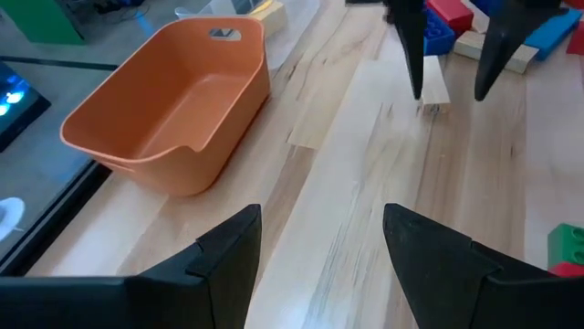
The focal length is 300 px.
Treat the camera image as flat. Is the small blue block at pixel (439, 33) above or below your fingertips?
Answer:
Above.
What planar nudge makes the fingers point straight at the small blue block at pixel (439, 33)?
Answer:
155 millimeters to the right and 85 millimeters up.
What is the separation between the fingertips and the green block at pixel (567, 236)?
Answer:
188 millimeters.
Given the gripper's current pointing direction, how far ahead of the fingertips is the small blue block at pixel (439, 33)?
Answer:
273 millimeters.
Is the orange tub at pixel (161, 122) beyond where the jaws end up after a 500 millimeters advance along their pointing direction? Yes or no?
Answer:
No.
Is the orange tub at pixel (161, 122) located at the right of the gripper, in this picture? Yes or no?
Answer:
No.
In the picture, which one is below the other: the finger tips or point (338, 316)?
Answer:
Point (338, 316).
